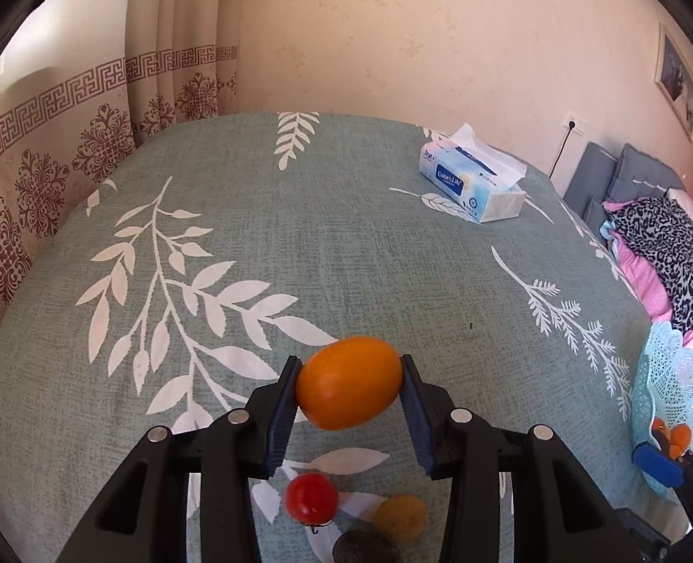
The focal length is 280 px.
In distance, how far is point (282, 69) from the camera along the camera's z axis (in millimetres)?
772

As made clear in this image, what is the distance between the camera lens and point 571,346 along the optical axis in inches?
7.70

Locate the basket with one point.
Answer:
[673,392]

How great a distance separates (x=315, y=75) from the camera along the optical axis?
808 mm

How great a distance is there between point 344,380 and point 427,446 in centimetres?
3.8

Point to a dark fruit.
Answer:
(367, 558)

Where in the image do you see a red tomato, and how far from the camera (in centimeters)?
[312,497], 9.6 centimeters

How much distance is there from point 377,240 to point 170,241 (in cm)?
18.3

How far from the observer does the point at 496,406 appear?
0.514 feet

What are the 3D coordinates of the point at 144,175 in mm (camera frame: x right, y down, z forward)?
(-258, -138, 275)

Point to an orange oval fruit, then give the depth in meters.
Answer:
[347,381], 0.095 meters

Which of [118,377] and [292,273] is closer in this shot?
[118,377]

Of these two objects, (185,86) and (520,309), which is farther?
(185,86)

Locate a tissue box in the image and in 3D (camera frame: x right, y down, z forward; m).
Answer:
(471, 185), at (0.140, -0.110, 0.284)

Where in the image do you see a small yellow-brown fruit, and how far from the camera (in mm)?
(400, 518), 93 mm

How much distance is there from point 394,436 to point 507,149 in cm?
134.7

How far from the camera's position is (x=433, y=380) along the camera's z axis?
0.167 meters

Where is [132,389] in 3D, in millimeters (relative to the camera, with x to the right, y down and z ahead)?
(-134, 66, 127)

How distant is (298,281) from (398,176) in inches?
8.37

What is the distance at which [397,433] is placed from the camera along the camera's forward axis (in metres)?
0.142

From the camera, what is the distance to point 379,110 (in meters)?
0.923

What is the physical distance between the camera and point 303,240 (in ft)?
0.761

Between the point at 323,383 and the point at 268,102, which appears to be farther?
the point at 268,102
